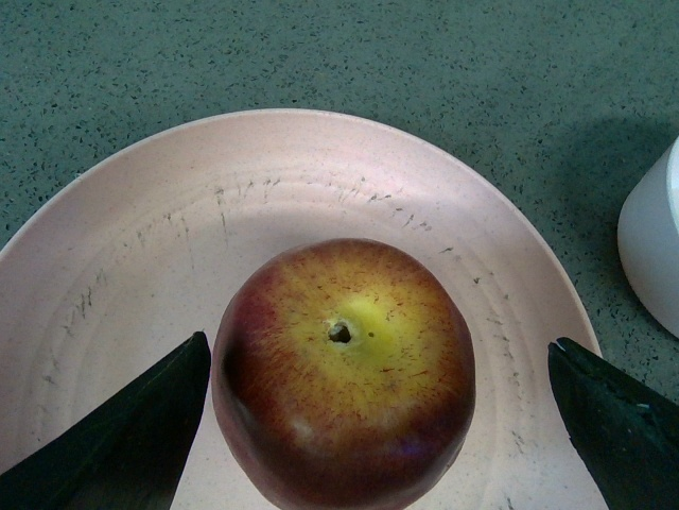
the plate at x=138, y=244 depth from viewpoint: 17.4 centimeters
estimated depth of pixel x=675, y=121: 23.9 centimeters
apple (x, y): x=345, y=414
